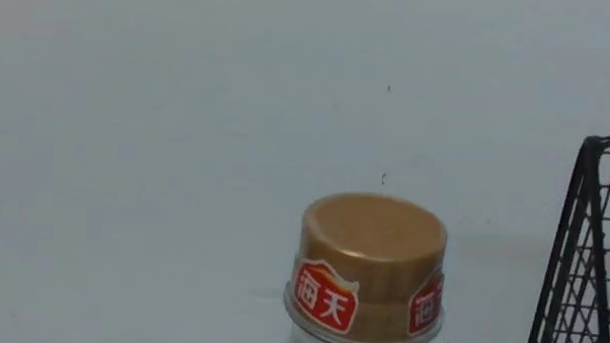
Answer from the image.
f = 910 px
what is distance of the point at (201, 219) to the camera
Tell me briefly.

Looks like 49 cm.

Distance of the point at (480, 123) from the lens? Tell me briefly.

Around 46 cm.

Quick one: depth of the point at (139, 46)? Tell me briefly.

About 45 cm from the camera.

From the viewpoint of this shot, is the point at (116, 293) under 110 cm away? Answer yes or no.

yes

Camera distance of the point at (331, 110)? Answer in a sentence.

It's about 46 cm away.

